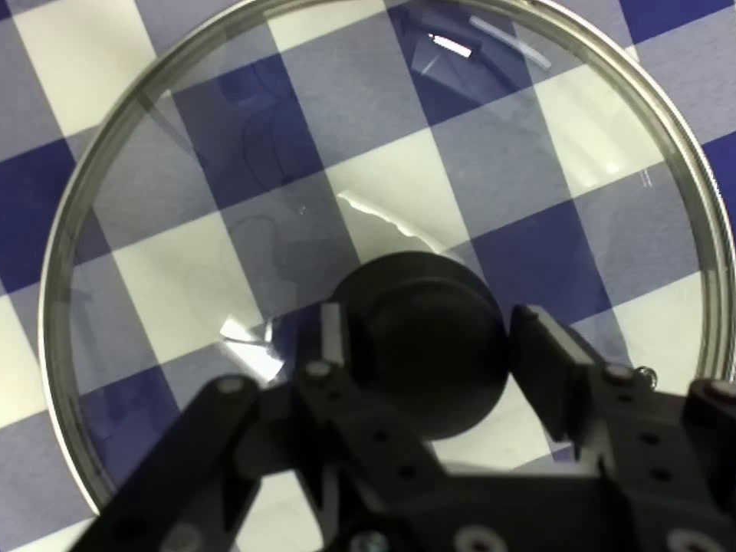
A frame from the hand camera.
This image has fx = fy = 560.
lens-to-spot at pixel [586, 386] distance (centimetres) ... 12.9
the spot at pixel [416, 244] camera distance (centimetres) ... 20.9
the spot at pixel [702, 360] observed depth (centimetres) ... 22.4
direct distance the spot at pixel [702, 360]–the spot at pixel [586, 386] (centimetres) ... 12.3
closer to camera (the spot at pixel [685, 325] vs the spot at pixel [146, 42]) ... spot at pixel [146, 42]
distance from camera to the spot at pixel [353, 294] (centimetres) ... 16.5
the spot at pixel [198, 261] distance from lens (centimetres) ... 20.0
